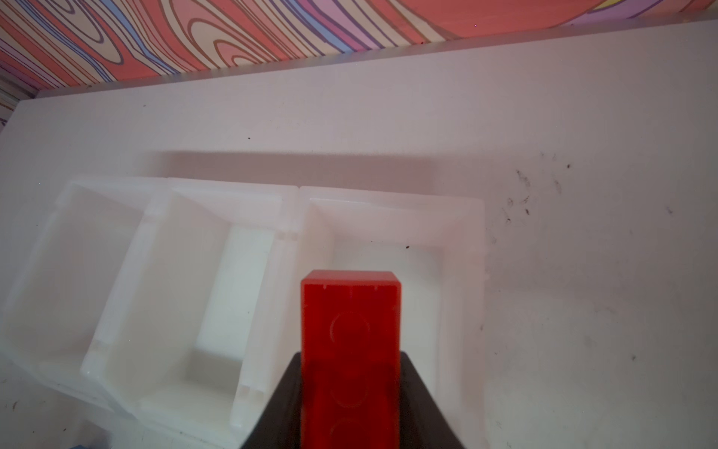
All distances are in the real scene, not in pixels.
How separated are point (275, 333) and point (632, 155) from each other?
317 mm

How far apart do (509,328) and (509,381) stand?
0.03 m

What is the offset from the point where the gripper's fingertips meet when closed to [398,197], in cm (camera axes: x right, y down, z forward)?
(3.5, -6.5, 6.9)

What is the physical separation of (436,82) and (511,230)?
0.566 ft

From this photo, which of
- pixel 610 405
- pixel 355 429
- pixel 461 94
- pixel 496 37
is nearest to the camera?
pixel 355 429

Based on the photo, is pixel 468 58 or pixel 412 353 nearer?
pixel 412 353

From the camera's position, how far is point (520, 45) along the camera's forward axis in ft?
0.90

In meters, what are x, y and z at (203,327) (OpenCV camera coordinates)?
(-0.137, 0.095, 0.243)

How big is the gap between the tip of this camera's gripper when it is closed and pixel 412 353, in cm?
12.6

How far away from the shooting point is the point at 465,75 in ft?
0.91

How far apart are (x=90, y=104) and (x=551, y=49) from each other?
65.7 cm

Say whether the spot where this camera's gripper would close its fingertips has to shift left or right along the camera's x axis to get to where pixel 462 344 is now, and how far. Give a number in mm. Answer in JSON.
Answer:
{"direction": "right", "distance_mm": 63}

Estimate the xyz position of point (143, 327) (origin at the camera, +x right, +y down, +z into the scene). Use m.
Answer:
(-0.163, 0.079, 0.204)

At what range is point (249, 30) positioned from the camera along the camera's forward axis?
0.34 m

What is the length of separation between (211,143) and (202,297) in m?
0.18

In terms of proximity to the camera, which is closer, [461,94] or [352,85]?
[461,94]

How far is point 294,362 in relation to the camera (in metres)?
0.09

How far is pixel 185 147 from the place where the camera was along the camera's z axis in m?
0.34

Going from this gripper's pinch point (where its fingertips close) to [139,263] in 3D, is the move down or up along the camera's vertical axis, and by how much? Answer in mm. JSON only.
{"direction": "up", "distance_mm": 21}

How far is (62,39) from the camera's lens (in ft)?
1.28

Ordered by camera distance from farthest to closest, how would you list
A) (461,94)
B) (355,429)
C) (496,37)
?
(496,37)
(461,94)
(355,429)

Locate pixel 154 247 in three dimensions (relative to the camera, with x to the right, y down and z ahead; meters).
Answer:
(-0.156, 0.019, 0.206)

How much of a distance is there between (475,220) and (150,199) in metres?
0.25

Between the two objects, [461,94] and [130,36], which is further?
[130,36]

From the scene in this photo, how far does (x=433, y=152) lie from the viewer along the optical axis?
0.26 metres

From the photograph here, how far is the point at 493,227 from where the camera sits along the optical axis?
22.0cm

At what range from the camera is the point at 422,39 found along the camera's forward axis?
0.32 metres
